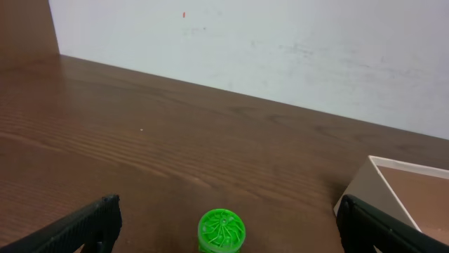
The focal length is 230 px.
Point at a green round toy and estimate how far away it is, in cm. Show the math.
Location: (222, 232)
Edges: (198, 230), (245, 230)
Span in the image = 245 - 198 = 47 px
Actual span: about 5.0 cm
Distance = focal length * actual span / span in the image = 230 * 5.0 / 47 = 24.5 cm
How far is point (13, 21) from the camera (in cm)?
50.8
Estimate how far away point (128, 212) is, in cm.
26.8
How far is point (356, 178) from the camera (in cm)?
28.6
